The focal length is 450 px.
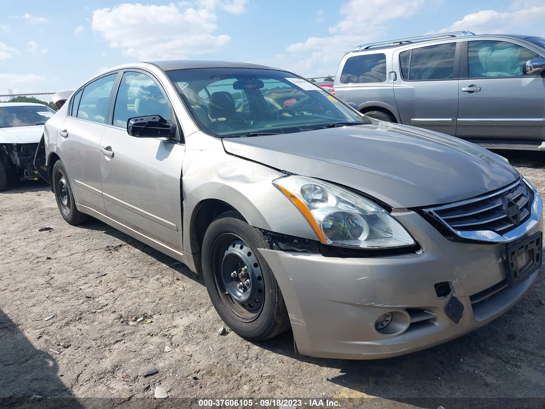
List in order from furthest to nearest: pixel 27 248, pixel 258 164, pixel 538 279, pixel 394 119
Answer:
pixel 394 119, pixel 27 248, pixel 538 279, pixel 258 164

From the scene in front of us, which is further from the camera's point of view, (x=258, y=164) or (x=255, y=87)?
(x=255, y=87)

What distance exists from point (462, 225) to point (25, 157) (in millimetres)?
7467

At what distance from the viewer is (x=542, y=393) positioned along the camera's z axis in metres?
2.14

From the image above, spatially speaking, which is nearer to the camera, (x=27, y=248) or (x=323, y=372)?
(x=323, y=372)

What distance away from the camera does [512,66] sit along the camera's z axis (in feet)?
21.6

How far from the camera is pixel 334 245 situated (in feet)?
6.81

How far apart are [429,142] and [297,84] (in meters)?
1.44

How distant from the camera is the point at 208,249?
2.79 m

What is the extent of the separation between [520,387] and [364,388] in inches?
29.2

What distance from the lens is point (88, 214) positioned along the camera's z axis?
491 centimetres

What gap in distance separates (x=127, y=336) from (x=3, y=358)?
0.71 meters

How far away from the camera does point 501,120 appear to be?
21.8 ft

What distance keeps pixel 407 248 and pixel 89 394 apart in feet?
5.85

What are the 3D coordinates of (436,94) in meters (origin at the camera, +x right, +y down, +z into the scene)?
(2.62, -1.77, 7.20)

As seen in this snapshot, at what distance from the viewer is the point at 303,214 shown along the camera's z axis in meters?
2.16

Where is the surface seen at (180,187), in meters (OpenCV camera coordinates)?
(-0.59, -0.11, 2.92)

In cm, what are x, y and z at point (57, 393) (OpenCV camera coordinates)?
(-113, 99, 237)

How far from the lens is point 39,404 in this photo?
229 cm

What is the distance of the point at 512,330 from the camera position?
2654 mm

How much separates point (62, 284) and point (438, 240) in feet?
9.92

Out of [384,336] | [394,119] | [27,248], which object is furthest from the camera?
[394,119]
